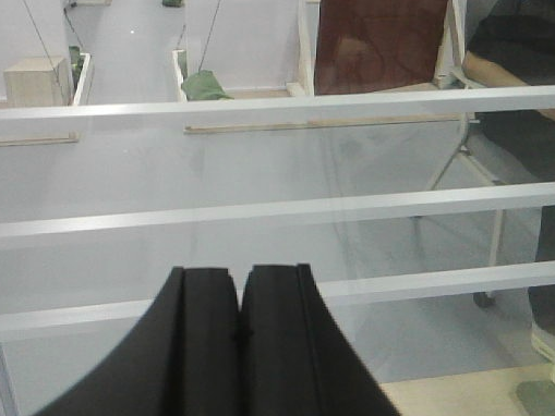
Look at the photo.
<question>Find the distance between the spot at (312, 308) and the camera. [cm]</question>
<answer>The depth is 10.0 cm.</answer>
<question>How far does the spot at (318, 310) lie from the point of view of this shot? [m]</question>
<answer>Around 0.101 m.</answer>
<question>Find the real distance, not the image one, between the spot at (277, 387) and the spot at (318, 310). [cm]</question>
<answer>I get 2.2 cm.</answer>
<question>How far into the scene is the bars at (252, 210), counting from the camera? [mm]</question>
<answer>About 372 mm from the camera.</answer>
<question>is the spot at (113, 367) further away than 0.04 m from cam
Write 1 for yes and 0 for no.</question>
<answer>1</answer>
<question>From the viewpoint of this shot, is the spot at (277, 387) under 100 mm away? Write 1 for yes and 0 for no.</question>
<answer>1</answer>
